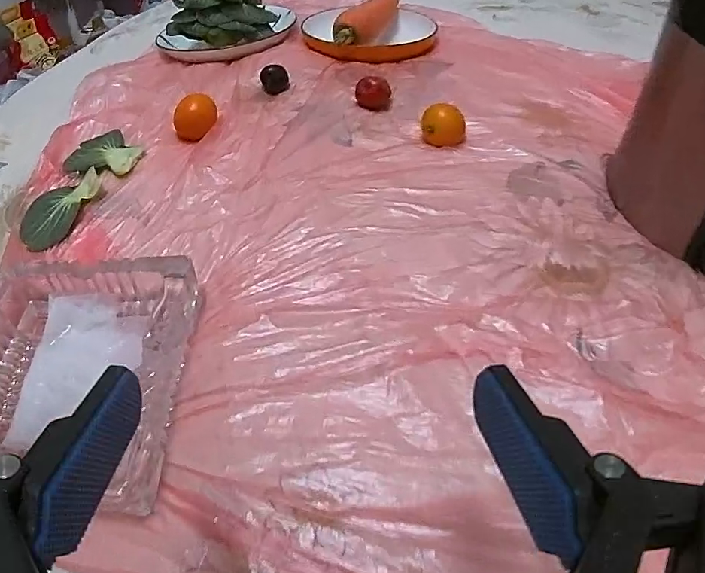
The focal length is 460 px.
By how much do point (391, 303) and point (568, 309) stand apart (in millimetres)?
105

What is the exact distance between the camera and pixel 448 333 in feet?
0.774

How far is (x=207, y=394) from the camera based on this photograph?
21.8 centimetres

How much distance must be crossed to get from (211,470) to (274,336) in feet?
0.257

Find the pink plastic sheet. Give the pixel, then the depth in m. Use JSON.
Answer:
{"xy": [359, 264], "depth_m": 0.271}

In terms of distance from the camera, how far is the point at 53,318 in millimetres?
253

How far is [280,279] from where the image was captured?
265 millimetres

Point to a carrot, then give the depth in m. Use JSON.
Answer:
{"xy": [366, 16], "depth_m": 0.474}

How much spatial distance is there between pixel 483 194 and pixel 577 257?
0.082 meters

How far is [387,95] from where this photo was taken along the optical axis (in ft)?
1.306

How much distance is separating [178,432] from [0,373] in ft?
0.458

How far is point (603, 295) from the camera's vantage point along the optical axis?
0.255 meters

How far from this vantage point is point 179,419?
0.209 metres

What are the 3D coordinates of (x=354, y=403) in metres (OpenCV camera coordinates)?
(0.001, 0.054, 0.208)

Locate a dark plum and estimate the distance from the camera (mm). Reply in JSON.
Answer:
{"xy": [274, 77], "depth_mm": 412}

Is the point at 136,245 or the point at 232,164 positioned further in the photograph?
the point at 232,164

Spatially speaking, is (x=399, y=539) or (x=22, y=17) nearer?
(x=399, y=539)

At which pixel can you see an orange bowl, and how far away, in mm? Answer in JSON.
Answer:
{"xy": [419, 42], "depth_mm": 478}

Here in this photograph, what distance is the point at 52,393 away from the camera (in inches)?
8.77

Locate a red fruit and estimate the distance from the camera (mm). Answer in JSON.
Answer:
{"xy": [372, 92], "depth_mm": 391}

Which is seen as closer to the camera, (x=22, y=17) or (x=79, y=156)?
(x=79, y=156)

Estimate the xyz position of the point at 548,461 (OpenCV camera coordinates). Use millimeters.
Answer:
(39, 35, 81)
